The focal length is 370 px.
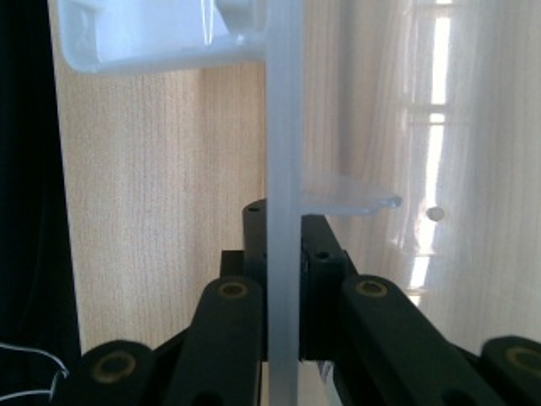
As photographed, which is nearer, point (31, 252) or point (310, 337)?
point (310, 337)

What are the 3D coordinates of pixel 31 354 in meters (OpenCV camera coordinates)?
(-0.132, 0.084, 0.194)

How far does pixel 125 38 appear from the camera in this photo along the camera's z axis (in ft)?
0.239

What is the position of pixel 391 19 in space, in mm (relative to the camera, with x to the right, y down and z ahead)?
(47, -71, 145)

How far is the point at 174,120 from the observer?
0.486 ft

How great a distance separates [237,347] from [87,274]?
0.128m

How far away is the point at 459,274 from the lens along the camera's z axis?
165 millimetres

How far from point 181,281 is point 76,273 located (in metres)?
0.046

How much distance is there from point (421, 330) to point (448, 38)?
5.17 inches

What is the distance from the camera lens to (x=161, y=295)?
0.160m

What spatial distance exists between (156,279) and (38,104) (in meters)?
0.097

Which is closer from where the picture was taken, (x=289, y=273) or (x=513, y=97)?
(x=289, y=273)

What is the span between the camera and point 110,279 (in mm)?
158

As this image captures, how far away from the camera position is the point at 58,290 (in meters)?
0.186

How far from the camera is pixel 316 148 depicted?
0.500 ft

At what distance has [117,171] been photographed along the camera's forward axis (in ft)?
0.492

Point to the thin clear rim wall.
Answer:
(281, 127)
